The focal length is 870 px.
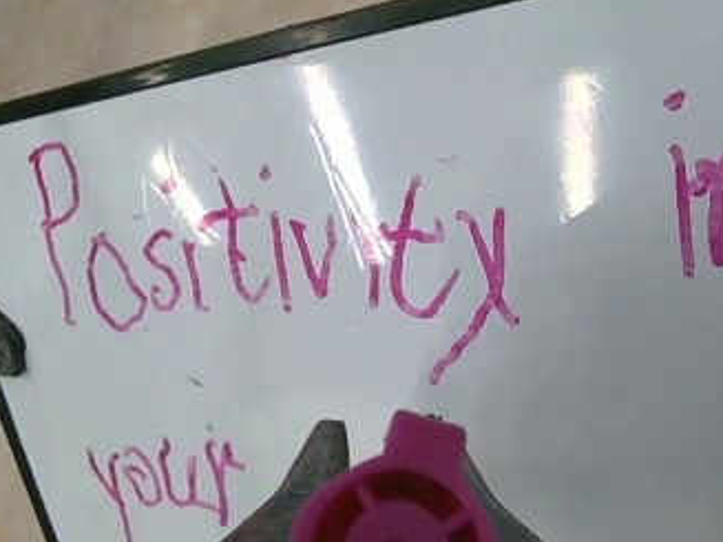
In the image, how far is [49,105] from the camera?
232mm

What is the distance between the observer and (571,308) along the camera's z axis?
0.567 ft

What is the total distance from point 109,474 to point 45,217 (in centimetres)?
8.1

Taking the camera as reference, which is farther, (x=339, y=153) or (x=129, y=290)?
(x=129, y=290)

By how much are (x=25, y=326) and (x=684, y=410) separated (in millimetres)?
193

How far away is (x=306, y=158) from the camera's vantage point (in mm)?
195

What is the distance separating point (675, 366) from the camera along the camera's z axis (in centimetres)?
16.5

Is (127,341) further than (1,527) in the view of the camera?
No

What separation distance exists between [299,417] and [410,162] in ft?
0.248

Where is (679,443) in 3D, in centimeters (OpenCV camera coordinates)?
(6.4, 3.5, 16.9)

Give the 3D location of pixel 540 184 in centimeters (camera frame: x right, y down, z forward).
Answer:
(3.5, -1.7, 16.9)

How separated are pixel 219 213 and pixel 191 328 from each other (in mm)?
35

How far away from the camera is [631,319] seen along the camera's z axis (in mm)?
167

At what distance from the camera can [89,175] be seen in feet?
0.762

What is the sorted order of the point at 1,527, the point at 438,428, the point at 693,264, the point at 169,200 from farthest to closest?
the point at 1,527 > the point at 169,200 > the point at 693,264 > the point at 438,428

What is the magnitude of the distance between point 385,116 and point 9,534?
317 millimetres

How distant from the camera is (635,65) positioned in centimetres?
15.3

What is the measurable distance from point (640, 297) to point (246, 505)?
0.130 metres

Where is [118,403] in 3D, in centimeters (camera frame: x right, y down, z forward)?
(-7.1, 3.9, 25.6)

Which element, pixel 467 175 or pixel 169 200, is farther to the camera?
pixel 169 200

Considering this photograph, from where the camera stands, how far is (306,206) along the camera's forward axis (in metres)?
0.199

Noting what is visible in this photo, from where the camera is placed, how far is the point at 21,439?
288 millimetres

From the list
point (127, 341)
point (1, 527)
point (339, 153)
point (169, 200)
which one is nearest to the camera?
point (339, 153)
